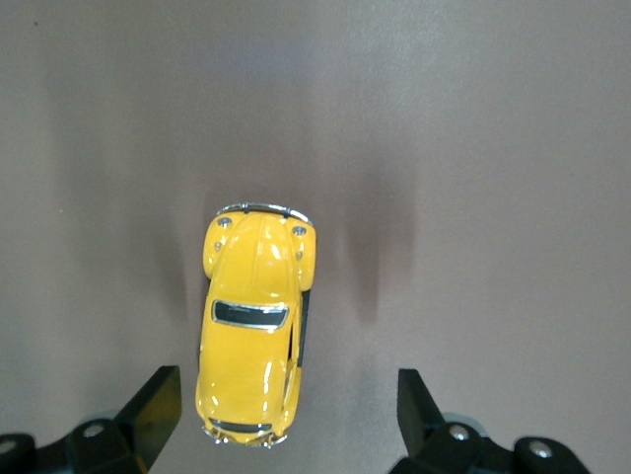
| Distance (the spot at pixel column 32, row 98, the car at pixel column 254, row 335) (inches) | 5 |
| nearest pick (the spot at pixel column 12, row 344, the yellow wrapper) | Can't see any yellow wrapper. |
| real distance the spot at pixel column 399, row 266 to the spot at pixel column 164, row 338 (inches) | 5 |
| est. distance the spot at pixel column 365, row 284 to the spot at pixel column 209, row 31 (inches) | 5 |
